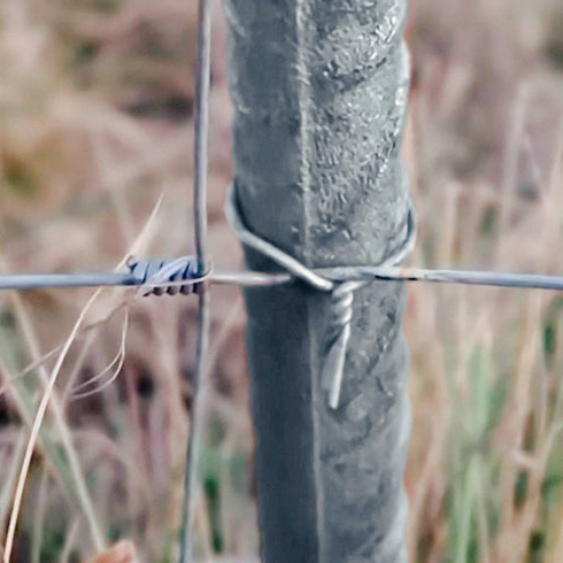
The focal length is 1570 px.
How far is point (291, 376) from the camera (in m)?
0.29
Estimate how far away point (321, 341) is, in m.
0.28
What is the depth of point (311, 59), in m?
0.26
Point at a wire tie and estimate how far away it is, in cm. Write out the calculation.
Position in the image: (324, 286)
Opposite edges: (232, 180), (340, 394)
Size in pixels = √((340 - 232)² + (394 - 180)²) = 240 px
True size ≈ 4.3 cm
Distance = focal length · true size / size in pixels = 1570 · 4.3 / 240 = 28.1 cm
